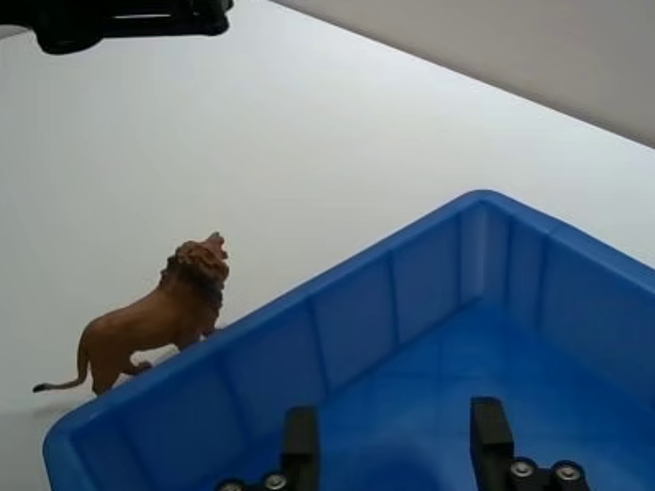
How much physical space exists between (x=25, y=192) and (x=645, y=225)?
0.475m

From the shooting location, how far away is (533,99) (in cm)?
57.2

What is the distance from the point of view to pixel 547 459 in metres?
0.287

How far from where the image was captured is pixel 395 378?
333 mm

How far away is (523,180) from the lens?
0.472 meters

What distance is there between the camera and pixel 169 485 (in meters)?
0.288

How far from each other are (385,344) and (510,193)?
18.3cm

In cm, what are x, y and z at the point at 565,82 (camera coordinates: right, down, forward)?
(20.3, -13.9, 53.9)

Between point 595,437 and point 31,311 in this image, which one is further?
point 31,311

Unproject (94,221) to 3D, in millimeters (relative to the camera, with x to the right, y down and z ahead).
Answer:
(-174, -17, 496)

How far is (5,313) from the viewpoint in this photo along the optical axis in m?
0.426

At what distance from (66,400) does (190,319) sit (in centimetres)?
8.9

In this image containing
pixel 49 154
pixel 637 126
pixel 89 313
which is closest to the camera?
pixel 89 313

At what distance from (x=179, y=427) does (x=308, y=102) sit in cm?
39.2

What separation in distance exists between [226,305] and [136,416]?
0.496 ft

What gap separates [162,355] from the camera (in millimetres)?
354

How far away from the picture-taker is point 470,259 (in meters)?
0.352

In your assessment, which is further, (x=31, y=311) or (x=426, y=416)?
(x=31, y=311)

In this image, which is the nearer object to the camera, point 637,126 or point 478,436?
point 478,436

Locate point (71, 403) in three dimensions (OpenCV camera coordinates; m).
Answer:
(-0.138, 0.086, 0.356)

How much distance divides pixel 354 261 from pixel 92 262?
0.231 m

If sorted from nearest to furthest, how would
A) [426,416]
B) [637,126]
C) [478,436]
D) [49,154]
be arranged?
[478,436] → [426,416] → [637,126] → [49,154]

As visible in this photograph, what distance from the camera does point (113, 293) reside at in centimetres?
42.7
